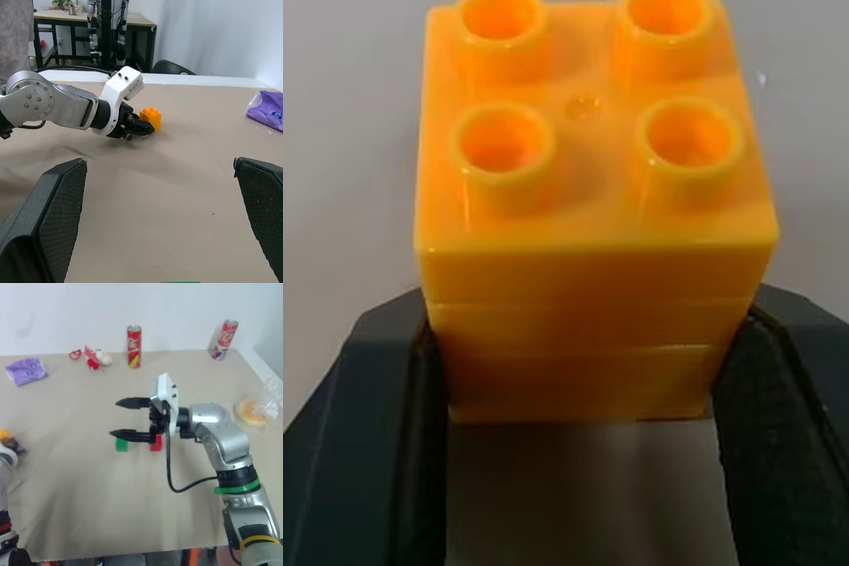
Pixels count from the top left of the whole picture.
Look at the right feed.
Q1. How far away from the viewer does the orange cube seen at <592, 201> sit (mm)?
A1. 72 mm

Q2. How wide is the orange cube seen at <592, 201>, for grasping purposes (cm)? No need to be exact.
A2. 3 cm

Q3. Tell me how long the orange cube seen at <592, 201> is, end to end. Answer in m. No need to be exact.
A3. 0.05 m

